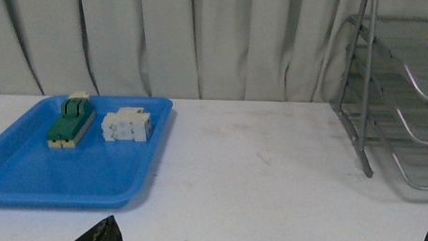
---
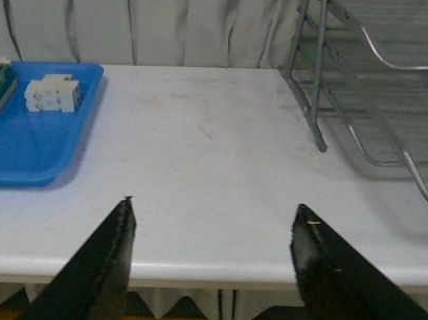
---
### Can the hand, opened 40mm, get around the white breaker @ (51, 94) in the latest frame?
No

